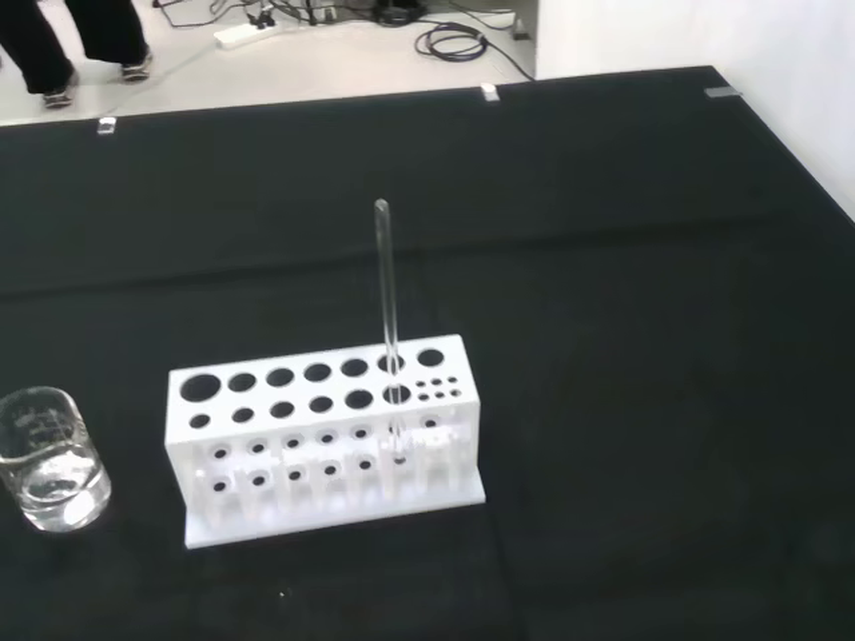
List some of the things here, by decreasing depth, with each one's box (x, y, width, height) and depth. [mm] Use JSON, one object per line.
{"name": "white power strip", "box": [214, 0, 123, 49], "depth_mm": 2789}
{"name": "coiled black cable", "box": [414, 21, 120, 60], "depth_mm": 2774}
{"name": "white test tube rack", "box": [166, 335, 319, 214], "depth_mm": 604}
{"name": "glass beaker", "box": [0, 387, 111, 144], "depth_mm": 586}
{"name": "glass stirring rod", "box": [374, 199, 29, 264], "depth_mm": 518}

